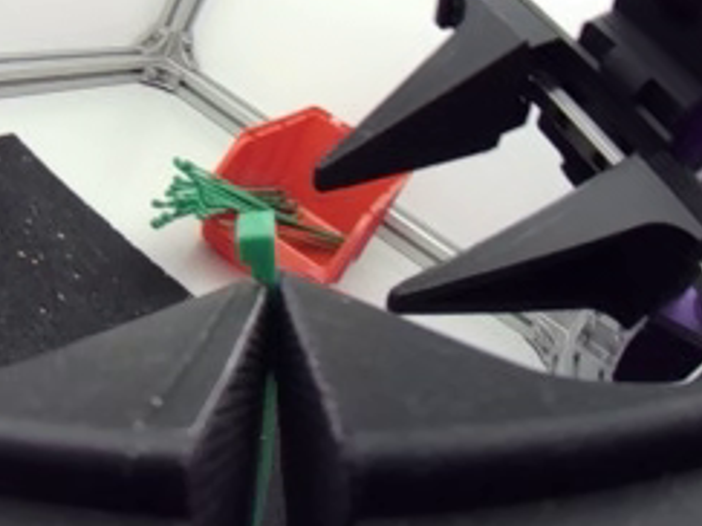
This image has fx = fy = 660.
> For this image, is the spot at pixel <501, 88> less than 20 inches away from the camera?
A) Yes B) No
A
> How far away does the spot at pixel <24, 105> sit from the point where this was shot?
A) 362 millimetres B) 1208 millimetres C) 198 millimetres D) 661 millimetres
D
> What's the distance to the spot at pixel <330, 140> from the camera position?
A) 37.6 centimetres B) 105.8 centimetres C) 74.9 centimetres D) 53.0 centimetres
C
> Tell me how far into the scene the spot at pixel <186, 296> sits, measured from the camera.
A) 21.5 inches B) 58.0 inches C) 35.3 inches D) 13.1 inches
A
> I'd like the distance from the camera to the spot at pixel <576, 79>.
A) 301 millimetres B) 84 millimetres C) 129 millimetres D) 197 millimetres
D
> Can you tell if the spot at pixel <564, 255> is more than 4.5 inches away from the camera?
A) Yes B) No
A
